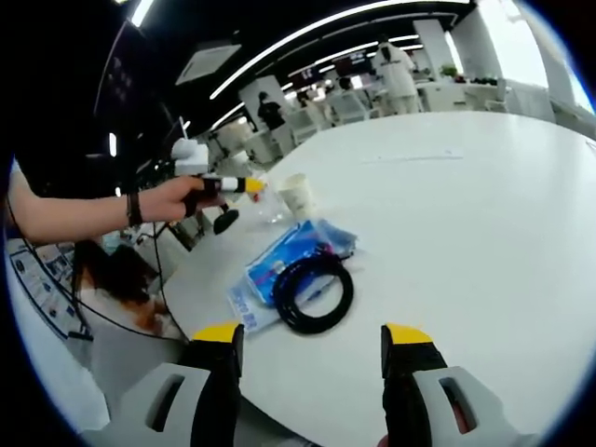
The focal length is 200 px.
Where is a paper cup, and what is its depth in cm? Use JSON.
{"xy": [294, 191], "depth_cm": 36.0}
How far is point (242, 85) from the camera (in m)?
3.850
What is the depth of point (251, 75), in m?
3.687
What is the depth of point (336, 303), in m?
0.234
